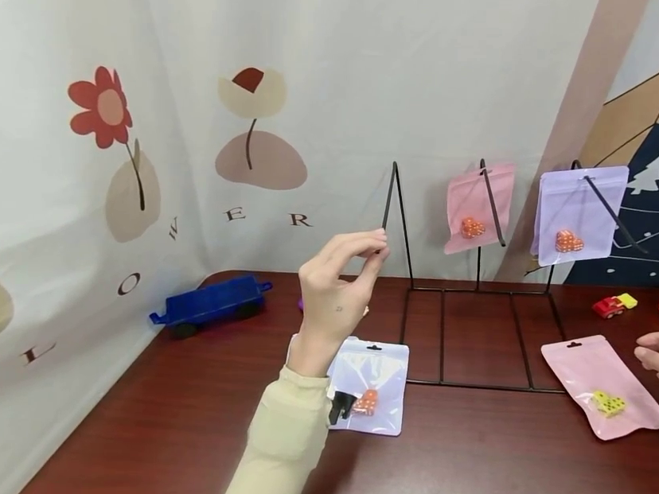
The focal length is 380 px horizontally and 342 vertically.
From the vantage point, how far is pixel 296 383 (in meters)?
0.356

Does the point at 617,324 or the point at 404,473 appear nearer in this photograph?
the point at 404,473

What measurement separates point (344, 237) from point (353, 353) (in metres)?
0.279

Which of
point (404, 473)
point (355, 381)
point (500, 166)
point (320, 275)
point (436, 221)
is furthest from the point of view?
point (436, 221)

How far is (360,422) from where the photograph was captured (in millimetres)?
479

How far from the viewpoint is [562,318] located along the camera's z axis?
562 millimetres

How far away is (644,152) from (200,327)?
747 mm

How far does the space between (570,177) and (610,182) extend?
5.0cm

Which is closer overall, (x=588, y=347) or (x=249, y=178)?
(x=588, y=347)

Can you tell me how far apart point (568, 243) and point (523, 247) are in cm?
14.0

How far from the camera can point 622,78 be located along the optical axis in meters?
0.396

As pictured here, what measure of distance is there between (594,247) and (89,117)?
0.628m

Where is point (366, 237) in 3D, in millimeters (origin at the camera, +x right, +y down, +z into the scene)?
(35, -9, 350)

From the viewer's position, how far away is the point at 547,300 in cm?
59.8

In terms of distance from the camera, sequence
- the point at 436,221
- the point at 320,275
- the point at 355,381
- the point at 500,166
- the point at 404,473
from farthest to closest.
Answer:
the point at 436,221, the point at 355,381, the point at 500,166, the point at 404,473, the point at 320,275

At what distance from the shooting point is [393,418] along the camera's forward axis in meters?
0.475

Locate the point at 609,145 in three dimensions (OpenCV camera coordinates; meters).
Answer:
(0.382, -0.155, 0.457)

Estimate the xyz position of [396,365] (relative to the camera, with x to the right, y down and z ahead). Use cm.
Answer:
(9.6, 18.8, 52.9)

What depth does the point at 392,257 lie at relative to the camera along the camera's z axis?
68.5cm

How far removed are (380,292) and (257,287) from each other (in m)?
0.218

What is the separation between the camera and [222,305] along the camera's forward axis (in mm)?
676

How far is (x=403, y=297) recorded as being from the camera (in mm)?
665

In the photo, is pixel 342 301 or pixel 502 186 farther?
pixel 502 186
